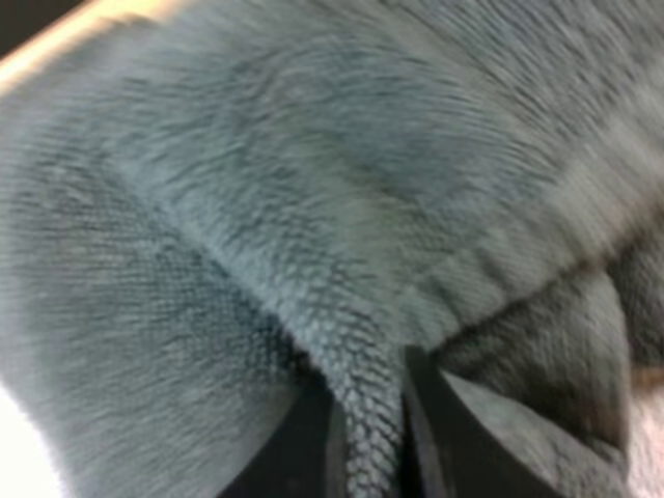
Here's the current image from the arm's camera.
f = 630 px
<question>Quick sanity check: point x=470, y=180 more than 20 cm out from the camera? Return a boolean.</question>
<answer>false</answer>
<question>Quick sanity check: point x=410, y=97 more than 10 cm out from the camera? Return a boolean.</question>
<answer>true</answer>
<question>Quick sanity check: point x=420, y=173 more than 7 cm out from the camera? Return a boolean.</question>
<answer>true</answer>
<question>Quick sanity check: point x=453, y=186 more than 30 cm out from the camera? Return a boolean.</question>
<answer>false</answer>
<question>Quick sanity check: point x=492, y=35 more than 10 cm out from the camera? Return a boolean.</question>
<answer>true</answer>
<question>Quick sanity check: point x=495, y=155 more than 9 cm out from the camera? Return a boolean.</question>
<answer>true</answer>
